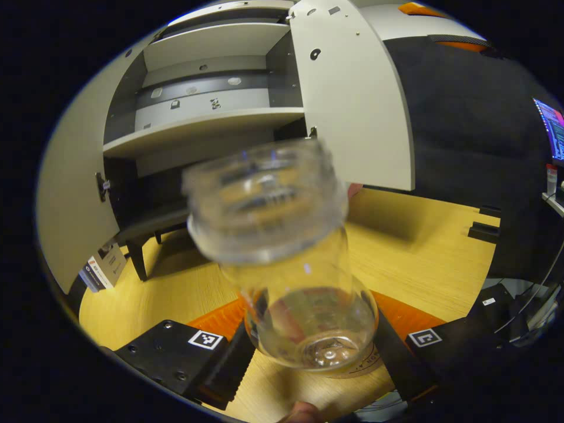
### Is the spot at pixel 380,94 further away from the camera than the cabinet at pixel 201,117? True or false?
False.

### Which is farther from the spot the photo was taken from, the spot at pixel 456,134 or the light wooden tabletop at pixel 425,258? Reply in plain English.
Of the spot at pixel 456,134 and the light wooden tabletop at pixel 425,258, the one sitting further away is the spot at pixel 456,134.

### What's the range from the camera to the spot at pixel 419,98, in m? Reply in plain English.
Along the camera's viewing axis, the spot at pixel 419,98 is 0.635 m out.

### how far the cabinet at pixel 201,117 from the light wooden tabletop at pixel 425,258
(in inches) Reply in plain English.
The 3D distance between the cabinet at pixel 201,117 and the light wooden tabletop at pixel 425,258 comes to 19.8 in.

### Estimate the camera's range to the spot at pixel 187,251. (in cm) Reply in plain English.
The distance from the camera to the spot at pixel 187,251 is 46.2 cm.

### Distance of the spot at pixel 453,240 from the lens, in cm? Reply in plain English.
The distance from the camera to the spot at pixel 453,240 is 25.6 cm.

